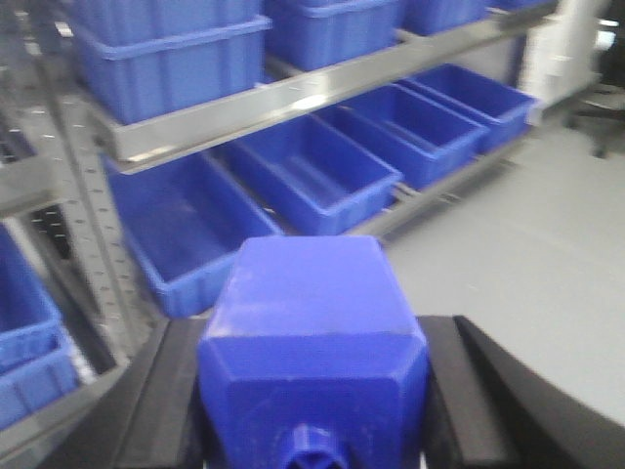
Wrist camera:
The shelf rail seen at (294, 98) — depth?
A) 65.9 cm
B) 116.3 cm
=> B) 116.3 cm
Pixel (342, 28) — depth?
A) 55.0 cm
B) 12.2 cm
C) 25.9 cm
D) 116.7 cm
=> D) 116.7 cm
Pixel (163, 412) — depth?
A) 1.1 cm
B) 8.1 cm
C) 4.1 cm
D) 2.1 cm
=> B) 8.1 cm
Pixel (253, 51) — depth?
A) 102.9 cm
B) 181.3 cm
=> A) 102.9 cm
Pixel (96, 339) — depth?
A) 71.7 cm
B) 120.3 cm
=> B) 120.3 cm
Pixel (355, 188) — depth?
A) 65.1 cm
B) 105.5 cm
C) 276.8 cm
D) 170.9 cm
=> D) 170.9 cm
